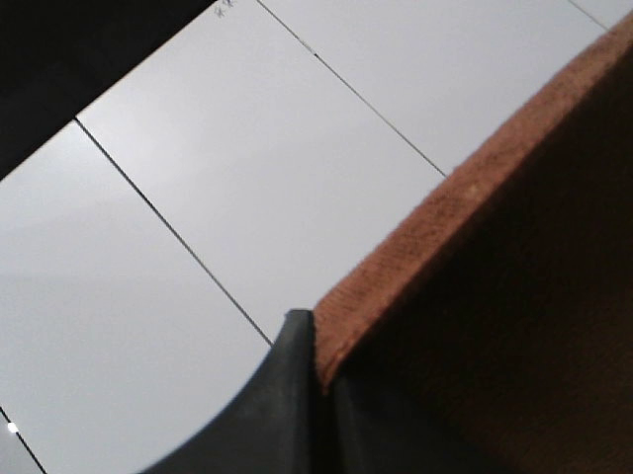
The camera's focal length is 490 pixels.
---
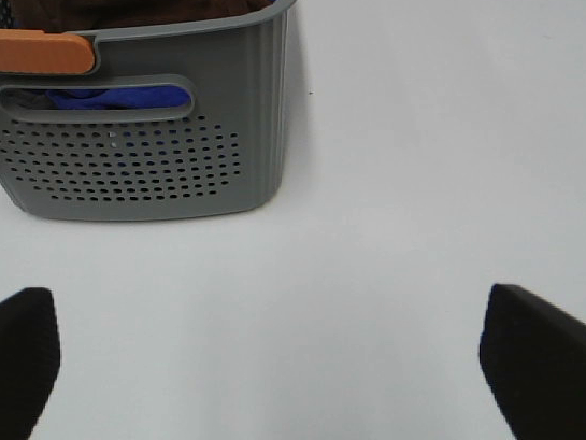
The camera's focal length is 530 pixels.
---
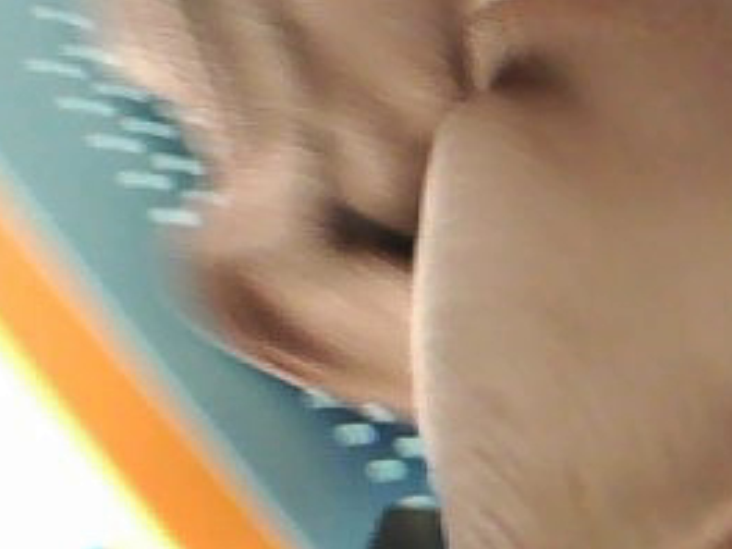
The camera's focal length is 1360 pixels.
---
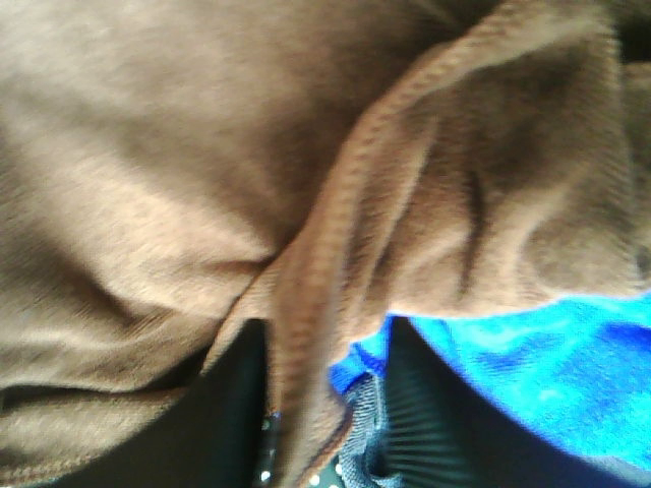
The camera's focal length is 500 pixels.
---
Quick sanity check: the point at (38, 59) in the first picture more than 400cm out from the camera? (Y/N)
N

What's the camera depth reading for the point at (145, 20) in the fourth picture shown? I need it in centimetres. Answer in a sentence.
That's 12cm.

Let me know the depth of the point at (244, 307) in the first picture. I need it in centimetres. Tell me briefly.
Maybe 75cm.

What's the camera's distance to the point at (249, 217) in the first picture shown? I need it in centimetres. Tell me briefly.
Approximately 79cm.

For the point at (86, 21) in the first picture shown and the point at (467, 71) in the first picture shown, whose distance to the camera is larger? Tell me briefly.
Farther: the point at (86, 21) in the first picture shown

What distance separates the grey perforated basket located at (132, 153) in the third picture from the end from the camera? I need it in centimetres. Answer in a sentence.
It's roughly 37cm from the lens.

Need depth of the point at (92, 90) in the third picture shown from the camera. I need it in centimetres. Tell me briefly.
Roughly 31cm.

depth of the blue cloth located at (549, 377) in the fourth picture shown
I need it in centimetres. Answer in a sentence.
It's 16cm away.

